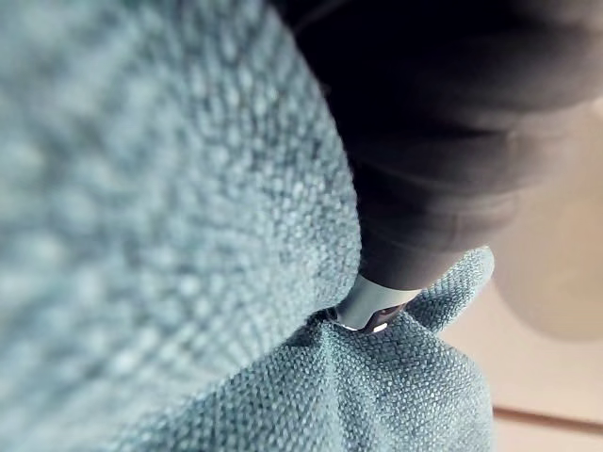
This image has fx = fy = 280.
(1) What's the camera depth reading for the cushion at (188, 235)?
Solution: about 62 mm
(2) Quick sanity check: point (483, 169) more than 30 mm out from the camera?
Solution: yes
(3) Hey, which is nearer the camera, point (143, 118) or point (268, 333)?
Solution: point (143, 118)
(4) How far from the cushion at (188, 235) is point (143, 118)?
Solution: about 24 mm
